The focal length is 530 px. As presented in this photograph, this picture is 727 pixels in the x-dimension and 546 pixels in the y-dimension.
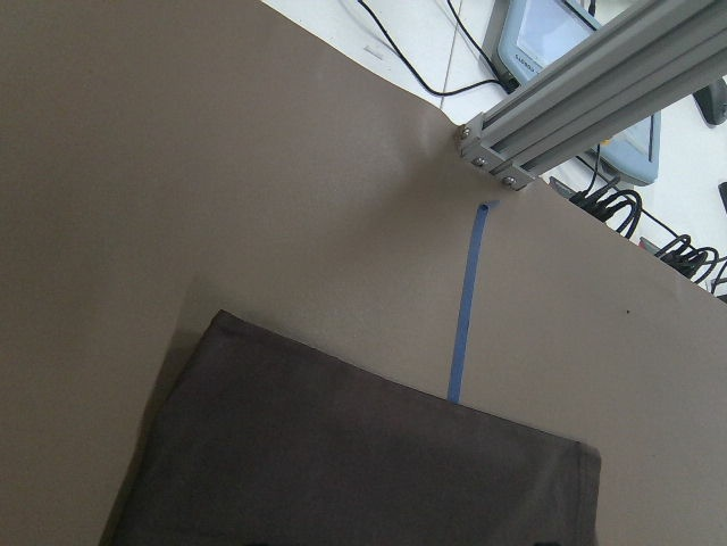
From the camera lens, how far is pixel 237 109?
332mm

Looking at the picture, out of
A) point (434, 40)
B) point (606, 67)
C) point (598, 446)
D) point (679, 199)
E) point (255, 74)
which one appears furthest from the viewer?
point (679, 199)

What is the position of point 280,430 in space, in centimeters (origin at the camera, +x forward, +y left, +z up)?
(28.8, 4.6, -8.4)

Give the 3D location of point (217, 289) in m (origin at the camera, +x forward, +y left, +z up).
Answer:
(0.294, 0.081, -0.007)

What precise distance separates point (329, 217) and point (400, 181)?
7.1 centimetres

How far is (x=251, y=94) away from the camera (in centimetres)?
34.0

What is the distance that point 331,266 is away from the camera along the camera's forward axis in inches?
13.21

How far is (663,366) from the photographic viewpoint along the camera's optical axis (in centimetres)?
49.4

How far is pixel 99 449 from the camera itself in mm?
244

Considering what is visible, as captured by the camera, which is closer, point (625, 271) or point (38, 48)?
point (38, 48)

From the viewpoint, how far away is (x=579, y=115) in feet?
1.157

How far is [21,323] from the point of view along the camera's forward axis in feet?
0.794

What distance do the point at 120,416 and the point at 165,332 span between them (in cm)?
4.5

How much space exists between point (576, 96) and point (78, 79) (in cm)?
29.8

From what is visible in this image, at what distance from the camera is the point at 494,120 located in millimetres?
398

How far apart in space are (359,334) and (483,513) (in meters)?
0.143

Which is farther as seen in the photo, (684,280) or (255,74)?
(684,280)

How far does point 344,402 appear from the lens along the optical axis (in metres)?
0.314

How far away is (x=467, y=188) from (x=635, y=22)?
158 mm

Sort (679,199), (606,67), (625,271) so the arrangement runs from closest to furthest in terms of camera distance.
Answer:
(606,67)
(625,271)
(679,199)

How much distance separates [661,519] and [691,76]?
34.5cm

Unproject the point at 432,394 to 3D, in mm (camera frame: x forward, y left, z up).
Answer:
(350, -45, -78)

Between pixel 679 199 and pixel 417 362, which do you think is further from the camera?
pixel 679 199
